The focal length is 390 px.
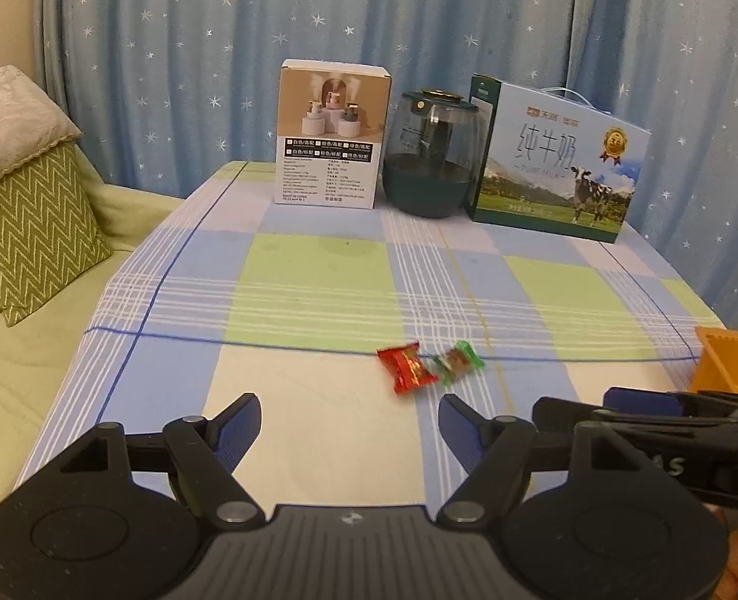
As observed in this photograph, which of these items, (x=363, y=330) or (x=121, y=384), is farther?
(x=363, y=330)

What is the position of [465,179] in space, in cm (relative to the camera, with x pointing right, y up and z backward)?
(12.8, 15.9, -48.8)

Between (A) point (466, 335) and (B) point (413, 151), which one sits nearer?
(A) point (466, 335)

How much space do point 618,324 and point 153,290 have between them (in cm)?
49.0

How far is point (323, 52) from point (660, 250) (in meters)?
0.87

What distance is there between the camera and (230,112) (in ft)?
2.66

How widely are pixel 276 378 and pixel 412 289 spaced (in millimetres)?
165

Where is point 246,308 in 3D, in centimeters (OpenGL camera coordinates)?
(-10.5, -0.7, -32.4)

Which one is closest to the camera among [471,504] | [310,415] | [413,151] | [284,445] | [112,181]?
[471,504]

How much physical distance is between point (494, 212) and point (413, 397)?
343 millimetres

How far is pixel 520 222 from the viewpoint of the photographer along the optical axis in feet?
1.73

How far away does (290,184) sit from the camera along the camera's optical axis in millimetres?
480

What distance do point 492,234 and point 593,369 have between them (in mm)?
242

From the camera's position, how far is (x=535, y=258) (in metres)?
0.47

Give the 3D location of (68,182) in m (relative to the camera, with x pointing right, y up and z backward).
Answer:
(-0.775, 0.310, -0.754)

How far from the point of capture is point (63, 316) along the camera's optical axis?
70.1 centimetres

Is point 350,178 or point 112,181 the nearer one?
point 350,178

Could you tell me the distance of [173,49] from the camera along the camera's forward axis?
0.77 m

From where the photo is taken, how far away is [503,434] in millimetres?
91

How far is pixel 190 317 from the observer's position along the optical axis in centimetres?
30.6

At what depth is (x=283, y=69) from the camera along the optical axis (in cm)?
39.3

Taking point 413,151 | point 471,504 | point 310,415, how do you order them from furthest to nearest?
point 413,151, point 310,415, point 471,504

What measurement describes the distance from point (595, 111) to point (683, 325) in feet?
1.03
